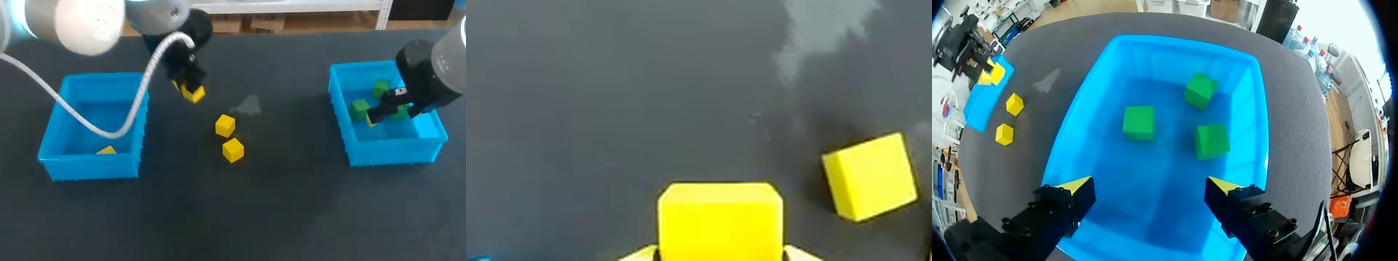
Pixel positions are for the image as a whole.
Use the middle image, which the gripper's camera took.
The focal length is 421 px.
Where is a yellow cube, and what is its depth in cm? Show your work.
Position in the image: (722, 245)
Opposite edges: (657, 248), (785, 248)
Span in pixels = 785 - 657 = 128 px
Physical span ≈ 3.3 cm
Depth = focal length * physical span / span in pixels = 421 * 3.3 / 128 = 10.9 cm
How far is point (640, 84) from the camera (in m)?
0.199
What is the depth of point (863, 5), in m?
0.205
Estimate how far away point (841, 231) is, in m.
0.186
